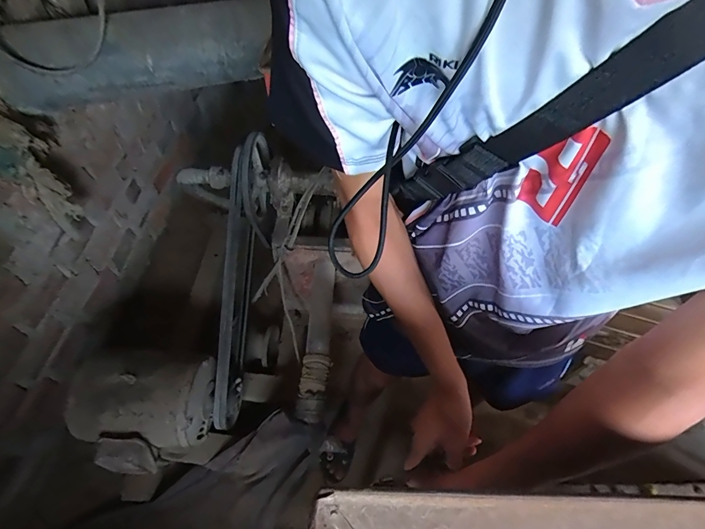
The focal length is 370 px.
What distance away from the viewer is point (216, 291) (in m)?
1.56

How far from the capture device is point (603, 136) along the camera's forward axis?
0.25m

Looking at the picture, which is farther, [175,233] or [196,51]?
[175,233]

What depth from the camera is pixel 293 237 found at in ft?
3.66

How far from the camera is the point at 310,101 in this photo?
1341 millimetres

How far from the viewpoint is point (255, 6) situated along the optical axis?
1.08 metres

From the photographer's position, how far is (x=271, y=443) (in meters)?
0.98

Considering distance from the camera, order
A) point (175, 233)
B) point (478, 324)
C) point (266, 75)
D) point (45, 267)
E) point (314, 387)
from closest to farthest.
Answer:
point (478, 324), point (266, 75), point (314, 387), point (45, 267), point (175, 233)

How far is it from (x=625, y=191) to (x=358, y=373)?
875mm

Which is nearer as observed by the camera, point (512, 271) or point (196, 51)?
point (512, 271)

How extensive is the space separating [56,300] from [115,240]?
34.6 cm

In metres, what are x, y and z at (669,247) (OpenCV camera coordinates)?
(0.205, -0.011, 0.244)

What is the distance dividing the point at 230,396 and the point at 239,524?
0.36m

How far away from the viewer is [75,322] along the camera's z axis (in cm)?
123.3

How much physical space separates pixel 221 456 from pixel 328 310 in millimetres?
553

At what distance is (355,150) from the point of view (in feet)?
1.06

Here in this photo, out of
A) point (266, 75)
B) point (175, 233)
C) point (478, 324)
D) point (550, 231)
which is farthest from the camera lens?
point (175, 233)

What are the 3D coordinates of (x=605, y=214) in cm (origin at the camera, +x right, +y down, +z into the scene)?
(17.7, -3.4, 26.3)

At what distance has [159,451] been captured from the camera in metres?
1.06

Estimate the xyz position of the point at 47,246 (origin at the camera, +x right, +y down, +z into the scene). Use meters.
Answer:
(-0.930, -0.054, 1.095)

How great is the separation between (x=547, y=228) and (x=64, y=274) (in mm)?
1395

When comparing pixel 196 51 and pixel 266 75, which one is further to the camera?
pixel 196 51

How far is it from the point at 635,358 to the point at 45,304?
142.5 cm
